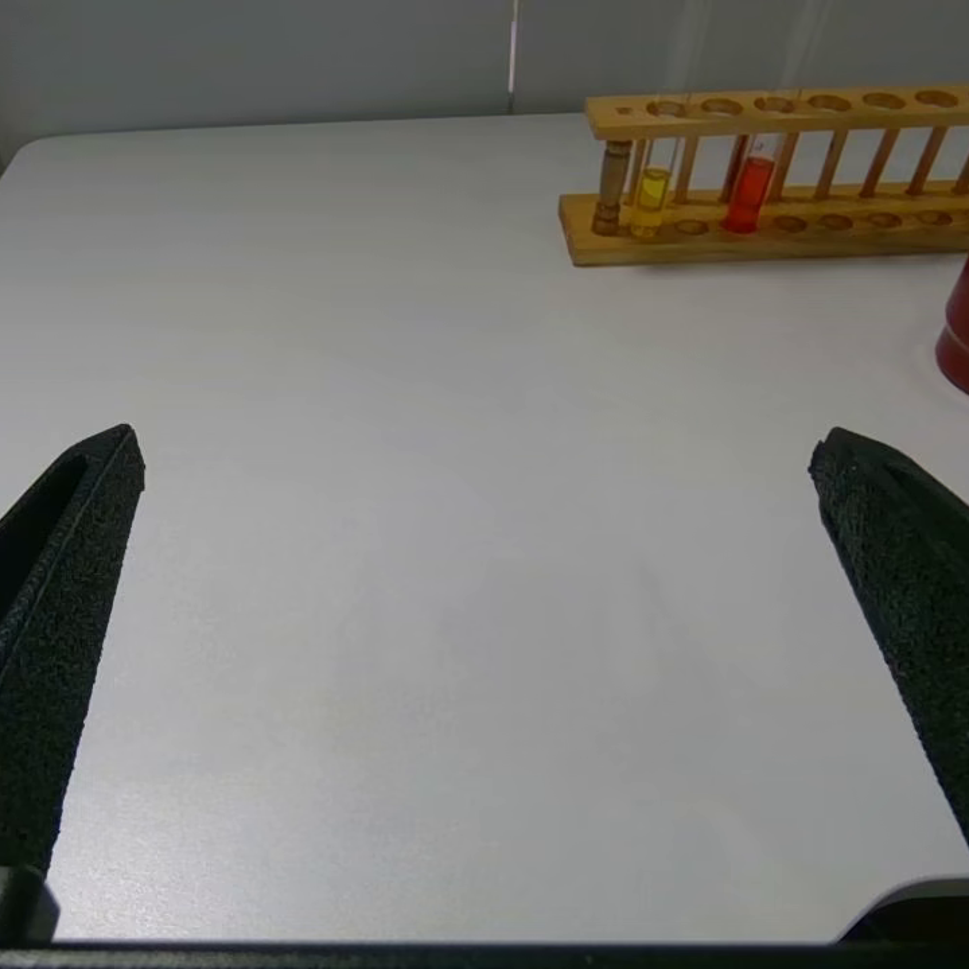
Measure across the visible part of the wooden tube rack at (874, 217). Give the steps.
True span ≈ 9.2 cm
Edge pixels: (831, 89), (838, 256)
Span in the image = √((838 − 831)² + (256 − 89)²) = 167 px
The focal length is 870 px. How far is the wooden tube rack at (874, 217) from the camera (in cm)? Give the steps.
Depth = focal length × true span ÷ span in the image = 870 × 9.2 ÷ 167 = 47.9 cm
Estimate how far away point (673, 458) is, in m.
0.398
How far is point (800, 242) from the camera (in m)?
0.500
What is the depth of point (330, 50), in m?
0.648
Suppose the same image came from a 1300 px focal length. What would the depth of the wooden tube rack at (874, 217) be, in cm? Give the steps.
Depth = focal length × true span ÷ span in the image = 1300 × 9.2 ÷ 167 = 71.6 cm
